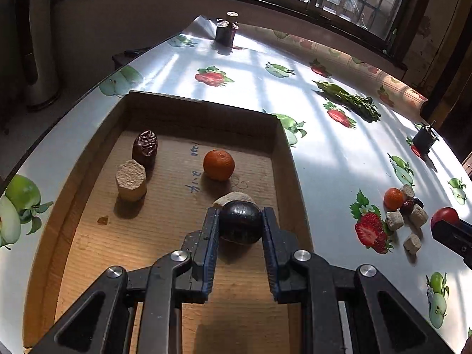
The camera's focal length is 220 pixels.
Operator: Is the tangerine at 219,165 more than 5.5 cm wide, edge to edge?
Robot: nope
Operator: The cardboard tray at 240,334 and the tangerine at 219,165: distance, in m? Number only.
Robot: 0.15
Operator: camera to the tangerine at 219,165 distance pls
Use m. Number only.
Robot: 0.21
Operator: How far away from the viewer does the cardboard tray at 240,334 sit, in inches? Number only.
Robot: 5
